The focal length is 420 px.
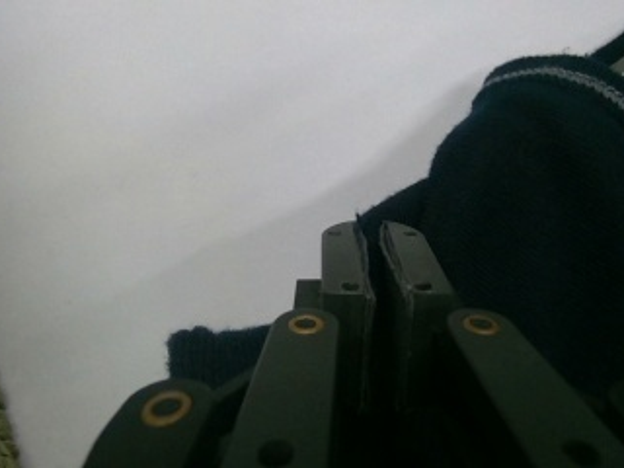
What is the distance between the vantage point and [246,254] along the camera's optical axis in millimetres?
152

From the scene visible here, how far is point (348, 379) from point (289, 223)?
0.268 ft

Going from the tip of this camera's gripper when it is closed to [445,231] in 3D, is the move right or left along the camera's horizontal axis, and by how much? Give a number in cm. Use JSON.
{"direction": "right", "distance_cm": 2.6}

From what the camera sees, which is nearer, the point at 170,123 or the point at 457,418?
the point at 457,418

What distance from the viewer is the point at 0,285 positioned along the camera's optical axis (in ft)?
0.488

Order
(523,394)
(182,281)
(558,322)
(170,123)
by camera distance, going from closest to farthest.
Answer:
(523,394)
(558,322)
(182,281)
(170,123)

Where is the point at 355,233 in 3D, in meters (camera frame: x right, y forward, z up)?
(0.011, 0.109, 0.000)

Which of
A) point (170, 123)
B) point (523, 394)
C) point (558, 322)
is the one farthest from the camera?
point (170, 123)

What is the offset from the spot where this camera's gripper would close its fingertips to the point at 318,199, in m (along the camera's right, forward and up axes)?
(-0.011, 0.047, 0.020)

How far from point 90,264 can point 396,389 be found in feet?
0.390

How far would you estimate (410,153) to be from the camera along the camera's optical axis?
0.168 m

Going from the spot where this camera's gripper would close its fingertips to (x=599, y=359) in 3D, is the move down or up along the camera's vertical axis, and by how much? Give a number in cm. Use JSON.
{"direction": "down", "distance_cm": 2.7}

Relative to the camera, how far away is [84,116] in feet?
0.581

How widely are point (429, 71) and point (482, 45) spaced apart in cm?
3.0

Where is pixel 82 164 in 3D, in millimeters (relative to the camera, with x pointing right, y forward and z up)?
(-89, 168, 27)

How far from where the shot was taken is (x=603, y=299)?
0.116m

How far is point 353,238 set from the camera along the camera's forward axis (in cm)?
10.4

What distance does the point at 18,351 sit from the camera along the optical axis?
0.140 metres

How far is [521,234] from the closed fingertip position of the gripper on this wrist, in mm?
51

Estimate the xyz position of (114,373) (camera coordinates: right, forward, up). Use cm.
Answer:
(-6.3, 13.7, -4.5)

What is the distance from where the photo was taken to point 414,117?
6.87 inches

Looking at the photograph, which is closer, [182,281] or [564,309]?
[564,309]

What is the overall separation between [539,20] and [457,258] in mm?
148

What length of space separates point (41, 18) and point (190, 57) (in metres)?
0.075

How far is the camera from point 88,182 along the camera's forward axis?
165 mm

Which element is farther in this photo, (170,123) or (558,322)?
(170,123)

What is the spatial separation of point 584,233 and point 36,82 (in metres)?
0.219
